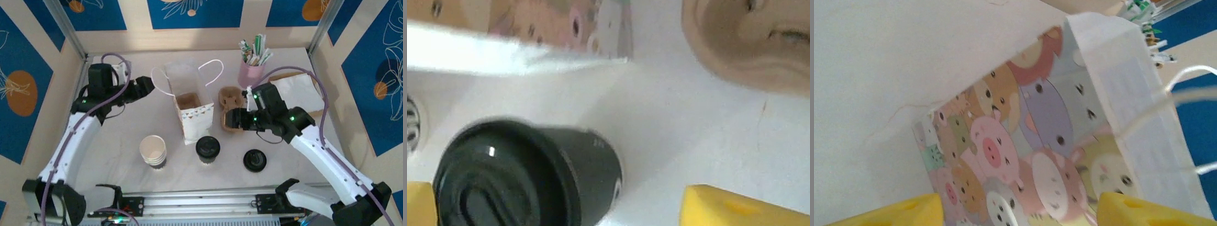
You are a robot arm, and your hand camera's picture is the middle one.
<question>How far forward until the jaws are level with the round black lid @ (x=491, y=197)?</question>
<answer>It's 84 mm.</answer>
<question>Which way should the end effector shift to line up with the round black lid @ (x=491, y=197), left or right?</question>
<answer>left</answer>
